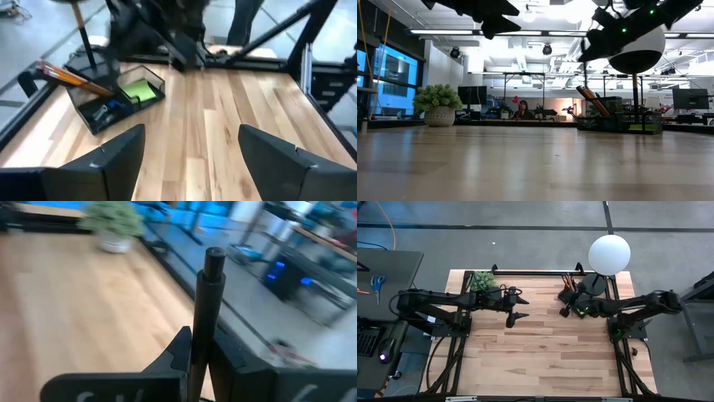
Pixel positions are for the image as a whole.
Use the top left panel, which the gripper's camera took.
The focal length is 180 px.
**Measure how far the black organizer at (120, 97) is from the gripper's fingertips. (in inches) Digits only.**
14.5

